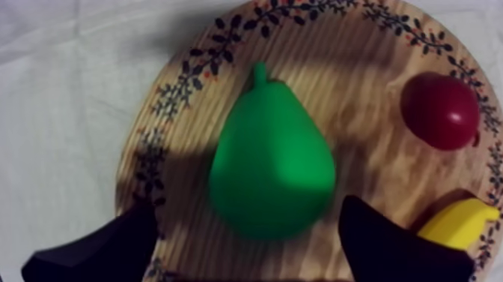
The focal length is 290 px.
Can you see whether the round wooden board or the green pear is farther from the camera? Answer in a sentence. It would be the round wooden board.
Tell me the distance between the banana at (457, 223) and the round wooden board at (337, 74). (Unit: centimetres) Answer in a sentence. It comes to 12.6 centimetres.
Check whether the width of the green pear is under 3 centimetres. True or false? False.
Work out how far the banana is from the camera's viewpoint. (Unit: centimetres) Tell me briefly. 15.3 centimetres or so.
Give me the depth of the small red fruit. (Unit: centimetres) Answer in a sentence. The camera is 14.1 centimetres from the small red fruit.
